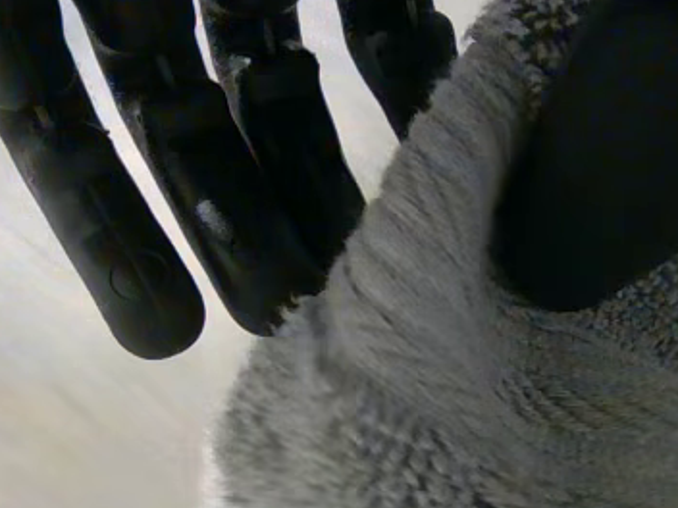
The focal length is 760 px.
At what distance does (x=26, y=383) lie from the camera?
0.606 meters

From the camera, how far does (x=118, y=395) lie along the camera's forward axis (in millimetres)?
586

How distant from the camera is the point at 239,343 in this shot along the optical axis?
0.591 m

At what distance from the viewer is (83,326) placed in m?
0.621

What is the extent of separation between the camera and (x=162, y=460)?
1.819ft

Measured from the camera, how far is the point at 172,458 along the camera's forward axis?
55.3 cm

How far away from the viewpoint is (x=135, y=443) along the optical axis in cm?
56.4

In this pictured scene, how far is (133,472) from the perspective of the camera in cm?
55.4
